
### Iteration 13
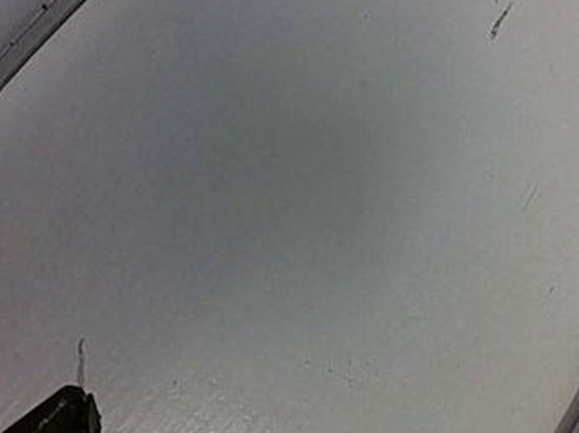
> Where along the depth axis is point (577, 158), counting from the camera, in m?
0.266 meters

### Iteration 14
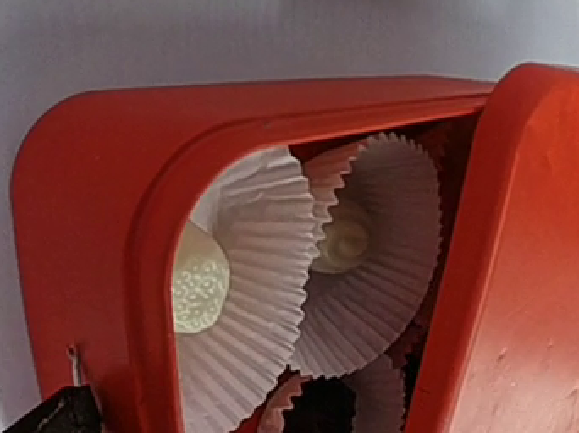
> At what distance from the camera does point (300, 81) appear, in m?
0.154 meters
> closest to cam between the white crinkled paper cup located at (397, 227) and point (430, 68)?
the white crinkled paper cup located at (397, 227)
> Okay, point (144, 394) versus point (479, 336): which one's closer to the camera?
point (144, 394)

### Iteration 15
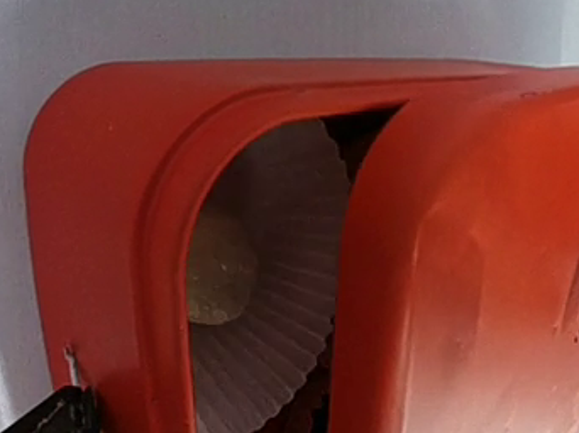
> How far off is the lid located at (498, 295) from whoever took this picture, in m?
0.112 meters
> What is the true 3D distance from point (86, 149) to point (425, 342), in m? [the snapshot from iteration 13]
0.164 meters

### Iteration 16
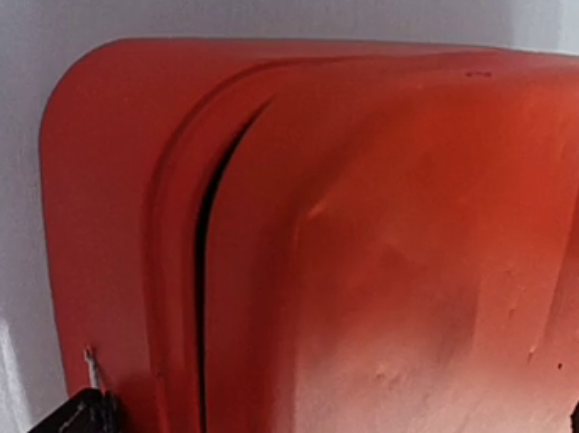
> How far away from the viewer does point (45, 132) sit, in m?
0.106 meters
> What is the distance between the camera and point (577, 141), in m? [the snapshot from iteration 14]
0.150 meters
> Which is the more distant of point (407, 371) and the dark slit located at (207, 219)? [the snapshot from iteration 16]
point (407, 371)
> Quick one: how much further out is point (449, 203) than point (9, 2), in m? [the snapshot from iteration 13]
0.039 meters
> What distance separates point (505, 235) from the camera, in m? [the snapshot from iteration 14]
0.138 meters
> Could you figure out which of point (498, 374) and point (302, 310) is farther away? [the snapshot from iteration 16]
point (498, 374)
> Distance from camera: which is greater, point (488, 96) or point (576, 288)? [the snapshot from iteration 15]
point (576, 288)
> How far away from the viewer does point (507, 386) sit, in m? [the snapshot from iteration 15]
0.135 meters
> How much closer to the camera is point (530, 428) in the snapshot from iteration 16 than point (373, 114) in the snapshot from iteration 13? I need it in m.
0.086 meters
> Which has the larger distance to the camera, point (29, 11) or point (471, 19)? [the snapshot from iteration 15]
point (471, 19)
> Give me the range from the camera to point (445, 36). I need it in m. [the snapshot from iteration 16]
0.179 meters
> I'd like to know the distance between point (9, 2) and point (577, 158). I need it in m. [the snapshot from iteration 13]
0.279 meters
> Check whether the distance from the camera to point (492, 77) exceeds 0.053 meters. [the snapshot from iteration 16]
yes
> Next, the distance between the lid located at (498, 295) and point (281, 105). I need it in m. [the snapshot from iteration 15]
0.063 meters
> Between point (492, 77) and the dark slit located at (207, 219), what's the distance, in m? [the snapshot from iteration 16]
0.054 meters
